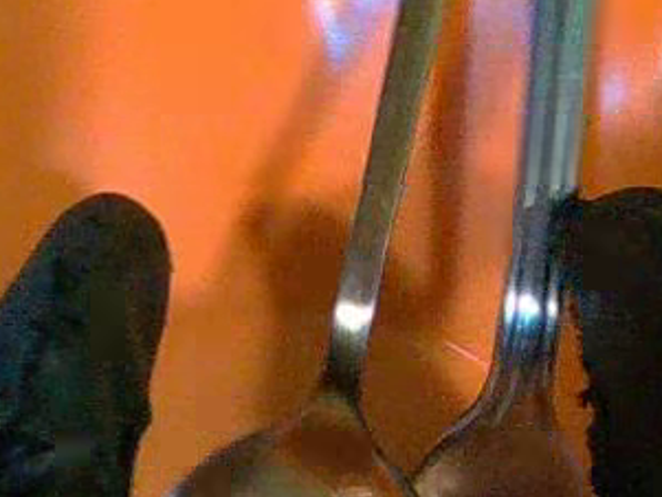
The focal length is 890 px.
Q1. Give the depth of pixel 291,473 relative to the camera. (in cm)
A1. around 10.6 centimetres

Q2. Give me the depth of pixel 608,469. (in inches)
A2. around 3.5 inches

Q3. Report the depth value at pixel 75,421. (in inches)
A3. around 2.8 inches

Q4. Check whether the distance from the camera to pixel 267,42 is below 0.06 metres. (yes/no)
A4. no

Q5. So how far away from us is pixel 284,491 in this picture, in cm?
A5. around 10.4 centimetres

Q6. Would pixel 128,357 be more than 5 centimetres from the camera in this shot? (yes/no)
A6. yes

